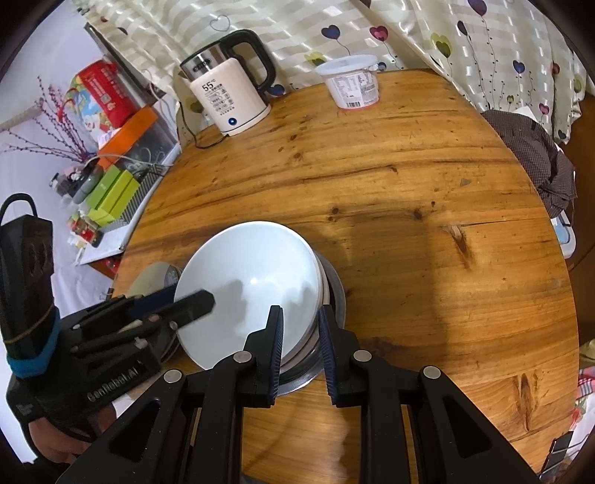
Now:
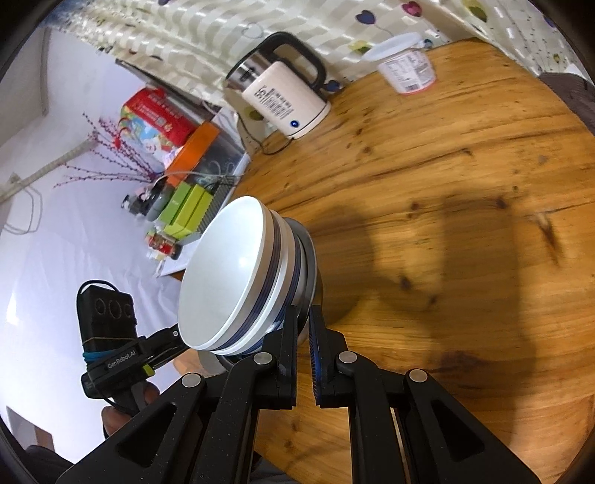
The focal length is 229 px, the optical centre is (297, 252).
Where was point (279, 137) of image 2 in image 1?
[213, 132]
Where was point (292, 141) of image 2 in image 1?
[225, 138]
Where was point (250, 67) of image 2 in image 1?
[206, 59]
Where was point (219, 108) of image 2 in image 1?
[164, 94]
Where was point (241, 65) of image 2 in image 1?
[198, 55]
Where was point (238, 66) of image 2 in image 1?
[195, 55]
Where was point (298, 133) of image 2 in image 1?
[233, 131]
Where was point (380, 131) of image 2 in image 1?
[314, 140]
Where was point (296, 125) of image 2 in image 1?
[234, 122]
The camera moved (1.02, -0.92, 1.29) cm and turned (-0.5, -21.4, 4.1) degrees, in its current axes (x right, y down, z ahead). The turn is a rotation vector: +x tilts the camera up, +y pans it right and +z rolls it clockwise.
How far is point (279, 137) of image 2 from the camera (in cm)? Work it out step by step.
Match in image 1: (213, 132)
Lens distortion: too large to triangulate
Depth ≈ 62.4 cm
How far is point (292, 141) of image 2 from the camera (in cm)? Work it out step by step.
Match in image 1: (225, 138)
Lens distortion: too large to triangulate
Depth ≈ 52.3 cm
